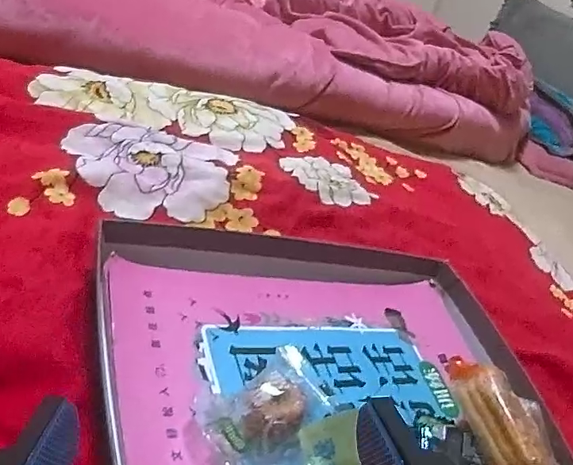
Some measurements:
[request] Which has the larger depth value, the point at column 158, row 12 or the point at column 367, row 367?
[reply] point at column 158, row 12
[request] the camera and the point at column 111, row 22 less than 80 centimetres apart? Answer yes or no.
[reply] Yes.
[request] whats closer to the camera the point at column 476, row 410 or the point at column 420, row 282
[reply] point at column 476, row 410
